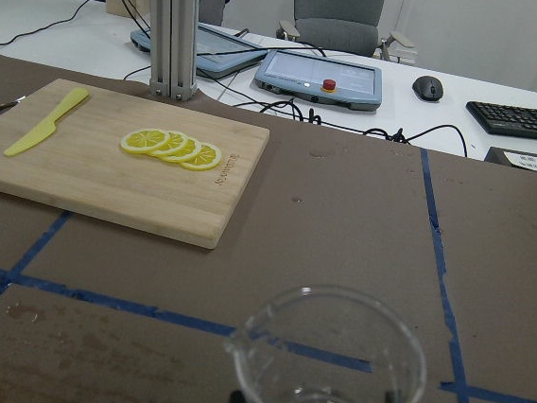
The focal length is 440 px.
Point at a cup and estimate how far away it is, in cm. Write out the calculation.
Position in the image: (322, 343)
Endpoints: (226, 345), (419, 345)
Span in the image = 419 − 226 = 193 px
True span ≈ 16.8 cm
Distance = focal length × true span / span in the image = 440 × 16.8 / 193 = 38.3 cm
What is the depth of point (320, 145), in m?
0.645
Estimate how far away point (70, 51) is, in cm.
102.6
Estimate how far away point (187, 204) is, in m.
0.466
